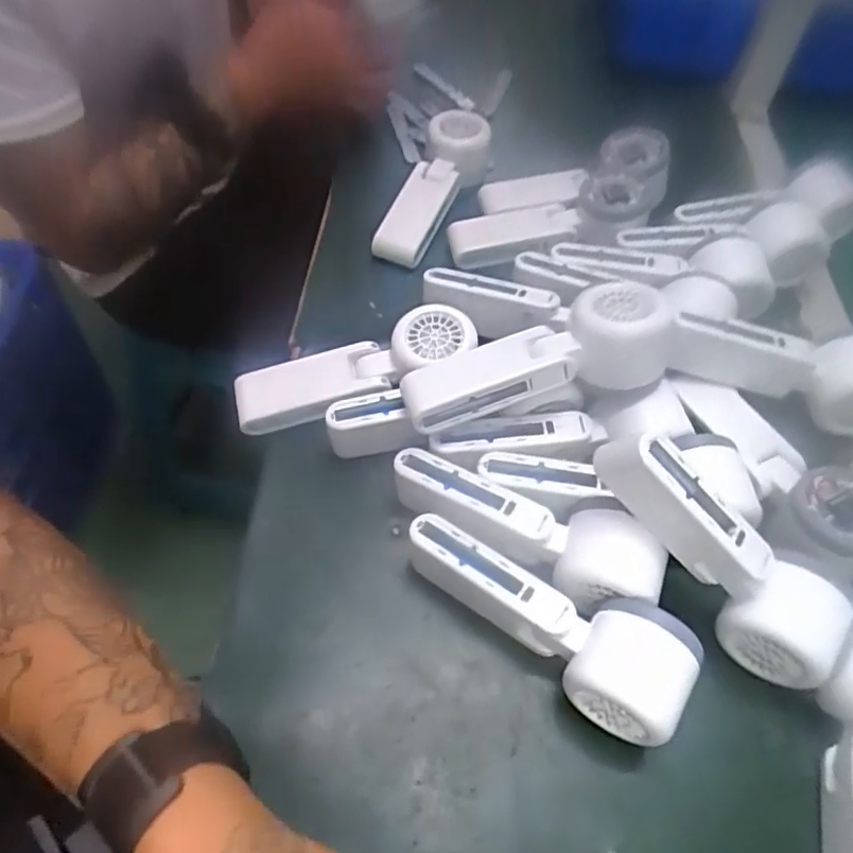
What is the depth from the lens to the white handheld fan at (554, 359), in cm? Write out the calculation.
Edges: (401, 386), (671, 324)
Actual size across the view: about 17.3 cm
Size in pixels = sqrt((671 - 401)^2 + (386 - 324)^2) = 277 px
Focal length: about 670 px
Distance = focal length * actual size / size in pixels = 670 * 17.3 / 277 = 41.8 cm
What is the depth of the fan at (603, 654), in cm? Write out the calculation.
Edges: (409, 549), (688, 701)
Actual size across the view: about 17.4 cm
Size in pixels = sqrt((688 - 409)^2 + (701 - 549)^2) = 318 px
Distance = focal length * actual size / size in pixels = 670 * 17.4 / 318 = 36.7 cm
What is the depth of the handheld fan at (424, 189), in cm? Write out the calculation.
Edges: (475, 112), (398, 266)
Actual size across the view: about 14.5 cm
Size in pixels = sqrt((475 - 398)^2 + (266 - 112)^2) = 172 px
Distance = focal length * actual size / size in pixels = 670 * 14.5 / 172 = 56.5 cm
